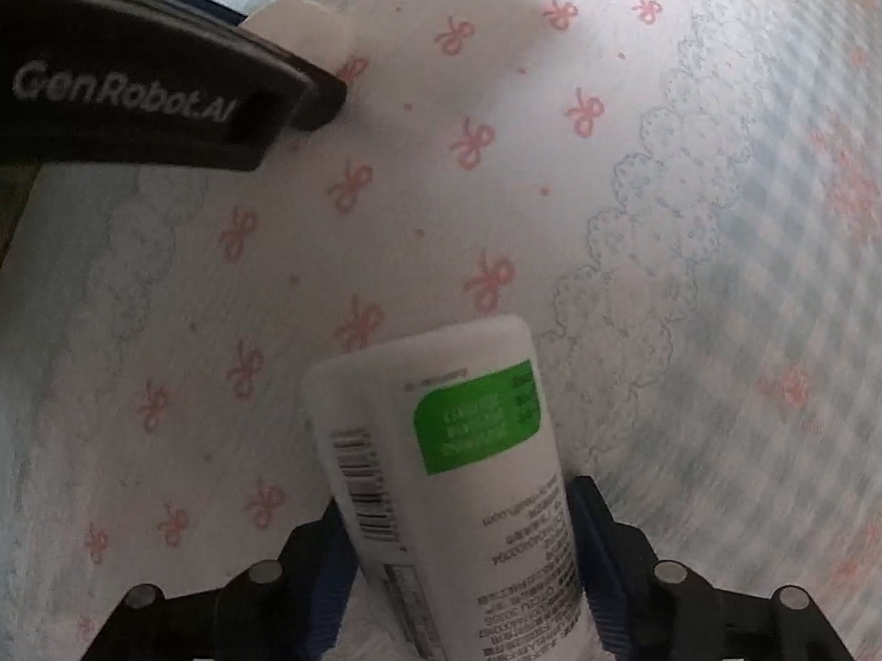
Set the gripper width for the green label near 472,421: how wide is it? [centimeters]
1.4 centimetres
